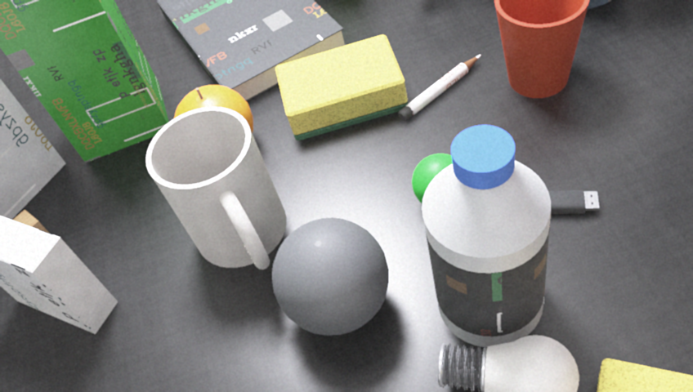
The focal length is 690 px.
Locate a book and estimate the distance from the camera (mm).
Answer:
[251, 37], 622 mm

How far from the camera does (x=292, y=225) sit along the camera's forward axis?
0.511 metres

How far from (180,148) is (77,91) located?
0.122m

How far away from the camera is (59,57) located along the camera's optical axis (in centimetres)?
51.5

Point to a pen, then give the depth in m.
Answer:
(435, 89), 0.558 m

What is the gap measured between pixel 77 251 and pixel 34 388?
11.0cm

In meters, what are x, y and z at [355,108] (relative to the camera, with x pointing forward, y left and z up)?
(0.549, -0.007, 0.070)

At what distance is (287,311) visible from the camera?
418mm

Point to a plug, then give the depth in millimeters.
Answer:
(573, 202), 468 millimeters

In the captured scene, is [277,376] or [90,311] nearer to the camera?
[277,376]

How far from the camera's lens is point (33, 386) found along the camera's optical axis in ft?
1.537

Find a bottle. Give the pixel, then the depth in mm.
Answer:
[488,239], 343 mm

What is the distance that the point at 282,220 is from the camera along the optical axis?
1.653 ft

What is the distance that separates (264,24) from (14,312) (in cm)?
31.9

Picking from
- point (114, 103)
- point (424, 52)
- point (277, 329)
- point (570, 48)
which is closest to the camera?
point (277, 329)

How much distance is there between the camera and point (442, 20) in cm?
62.1

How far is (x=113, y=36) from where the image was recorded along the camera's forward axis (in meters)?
0.517

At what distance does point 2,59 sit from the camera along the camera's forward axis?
71.2 cm

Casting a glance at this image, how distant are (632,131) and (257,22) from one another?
33.7 centimetres

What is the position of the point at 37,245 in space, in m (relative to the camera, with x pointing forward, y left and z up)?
(0.432, 0.193, -0.031)

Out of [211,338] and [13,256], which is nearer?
[13,256]
